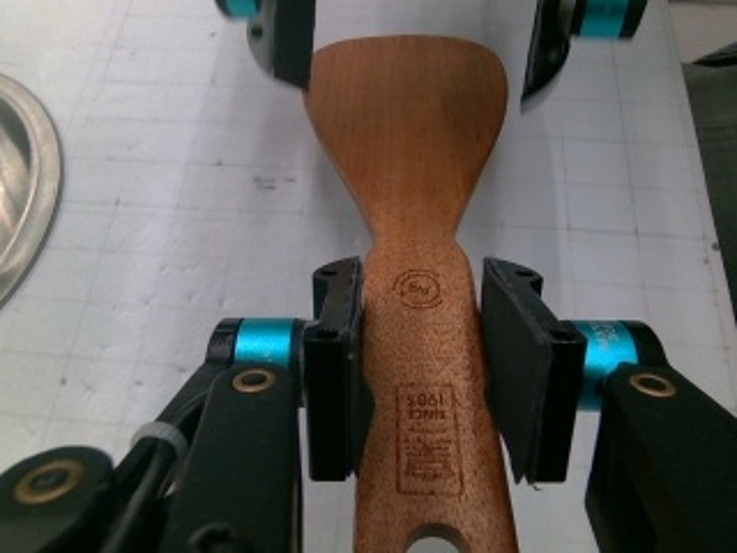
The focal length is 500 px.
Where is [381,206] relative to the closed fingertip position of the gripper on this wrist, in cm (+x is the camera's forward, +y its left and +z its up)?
(0.5, 0.8, 2.4)

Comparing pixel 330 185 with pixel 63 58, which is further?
pixel 63 58

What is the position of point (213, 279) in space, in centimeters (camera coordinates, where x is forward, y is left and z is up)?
(17.5, 5.4, -0.1)

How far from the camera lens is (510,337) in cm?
8.1

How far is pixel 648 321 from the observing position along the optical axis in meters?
0.162

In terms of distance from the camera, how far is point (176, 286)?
0.175 metres

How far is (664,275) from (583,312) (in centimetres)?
3.2

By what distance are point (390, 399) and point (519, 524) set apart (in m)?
0.087

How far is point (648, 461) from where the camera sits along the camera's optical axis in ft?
0.183

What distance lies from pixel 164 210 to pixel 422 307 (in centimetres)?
13.0

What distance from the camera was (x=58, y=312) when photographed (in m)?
0.173

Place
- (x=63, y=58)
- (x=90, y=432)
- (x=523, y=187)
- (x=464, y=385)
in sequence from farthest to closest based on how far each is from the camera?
1. (x=63, y=58)
2. (x=523, y=187)
3. (x=90, y=432)
4. (x=464, y=385)

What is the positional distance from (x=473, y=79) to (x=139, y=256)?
13.1 centimetres

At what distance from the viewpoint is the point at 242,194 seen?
0.188m

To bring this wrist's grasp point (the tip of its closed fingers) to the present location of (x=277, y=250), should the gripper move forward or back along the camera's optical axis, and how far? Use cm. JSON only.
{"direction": "forward", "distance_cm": 6.5}

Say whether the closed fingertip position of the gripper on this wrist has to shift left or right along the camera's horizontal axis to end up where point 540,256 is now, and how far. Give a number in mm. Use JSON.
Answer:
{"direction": "right", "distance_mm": 49}

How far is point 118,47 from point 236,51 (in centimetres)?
5.3

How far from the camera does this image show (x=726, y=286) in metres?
0.166

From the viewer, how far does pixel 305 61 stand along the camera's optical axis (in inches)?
5.25

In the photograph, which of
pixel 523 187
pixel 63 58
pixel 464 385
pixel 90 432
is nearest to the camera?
pixel 464 385

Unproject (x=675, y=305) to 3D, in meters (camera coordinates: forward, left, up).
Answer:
(0.164, -0.102, -0.010)

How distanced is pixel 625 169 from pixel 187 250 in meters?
0.164

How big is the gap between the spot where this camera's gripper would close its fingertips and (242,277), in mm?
83

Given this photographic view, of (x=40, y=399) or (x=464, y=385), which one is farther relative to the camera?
(x=40, y=399)

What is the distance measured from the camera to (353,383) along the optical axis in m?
0.074

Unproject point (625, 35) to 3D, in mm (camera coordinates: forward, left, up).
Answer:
(117, -61, 57)

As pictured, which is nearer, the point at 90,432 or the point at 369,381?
the point at 369,381
